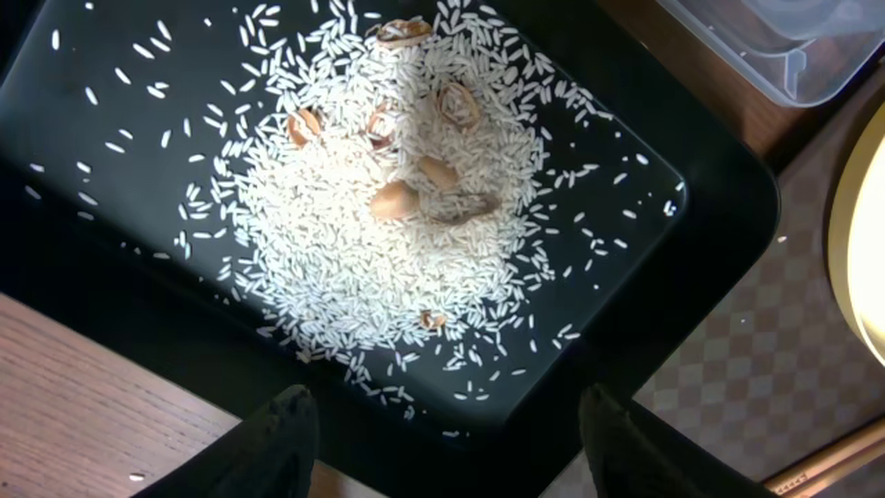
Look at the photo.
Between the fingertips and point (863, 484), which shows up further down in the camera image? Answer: Point (863, 484).
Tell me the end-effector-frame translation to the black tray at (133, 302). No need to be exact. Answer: Left by 12 centimeters, then down by 2 centimeters, then forward by 7 centimeters.
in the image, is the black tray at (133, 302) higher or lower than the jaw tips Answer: Higher.
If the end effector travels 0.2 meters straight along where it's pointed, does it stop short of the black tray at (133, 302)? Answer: No.
